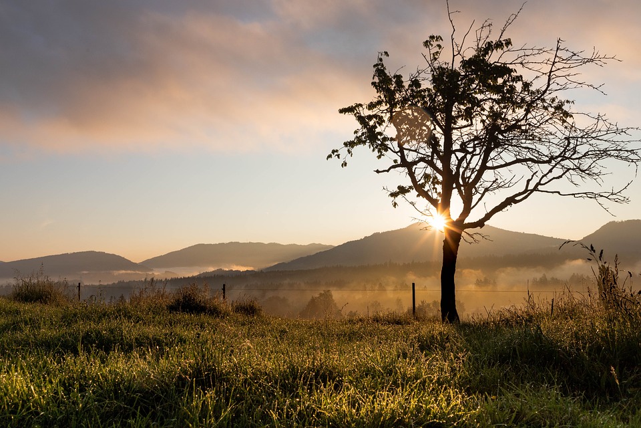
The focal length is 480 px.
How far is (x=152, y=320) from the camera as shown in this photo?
37.0 ft

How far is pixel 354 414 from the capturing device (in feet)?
11.8

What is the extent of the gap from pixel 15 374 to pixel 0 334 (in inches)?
194

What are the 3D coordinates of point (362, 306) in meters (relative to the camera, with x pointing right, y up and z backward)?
(1.39, -3.08, -15.90)

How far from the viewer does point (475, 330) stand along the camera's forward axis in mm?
9203

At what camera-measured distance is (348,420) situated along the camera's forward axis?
140 inches

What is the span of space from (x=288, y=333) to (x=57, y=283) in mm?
10786

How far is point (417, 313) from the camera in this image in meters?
16.7

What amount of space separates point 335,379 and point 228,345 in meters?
2.17

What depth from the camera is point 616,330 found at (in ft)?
20.6

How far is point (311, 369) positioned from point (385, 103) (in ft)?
38.1

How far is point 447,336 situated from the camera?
7.92m

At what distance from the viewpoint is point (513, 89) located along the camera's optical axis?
559 inches

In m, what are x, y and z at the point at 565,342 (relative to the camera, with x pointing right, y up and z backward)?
(3.18, -1.66, -6.18)

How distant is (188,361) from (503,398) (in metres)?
3.12

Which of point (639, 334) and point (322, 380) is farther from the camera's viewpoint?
point (639, 334)

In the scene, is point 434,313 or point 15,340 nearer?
point 15,340

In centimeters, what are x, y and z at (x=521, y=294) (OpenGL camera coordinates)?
(546, -218, -1293)

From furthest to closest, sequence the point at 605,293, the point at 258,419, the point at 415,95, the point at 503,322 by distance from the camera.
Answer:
1. the point at 415,95
2. the point at 503,322
3. the point at 605,293
4. the point at 258,419

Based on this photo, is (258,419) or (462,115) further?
(462,115)

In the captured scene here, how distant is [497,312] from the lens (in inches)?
428

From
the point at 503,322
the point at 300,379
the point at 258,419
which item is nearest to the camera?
the point at 258,419

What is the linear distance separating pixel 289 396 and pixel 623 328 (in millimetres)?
4727
